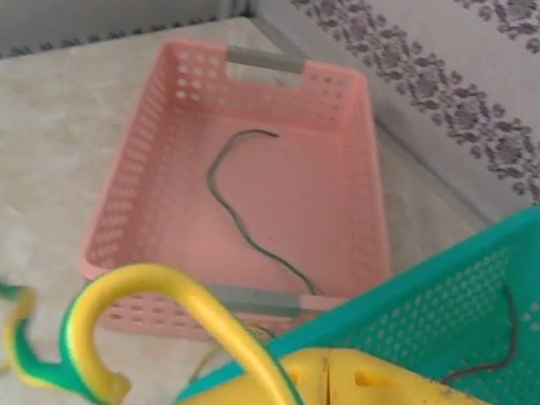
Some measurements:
Weighing the pink basket at (342, 156) against pixel (9, 193) for camera distance, the nearer is pixel (9, 193).
In camera coordinates, pixel (259, 140) has a depth of 60.6 cm.
The camera's distance to pixel (466, 184) is greater than its distance to pixel (367, 394) by 53.8 cm.
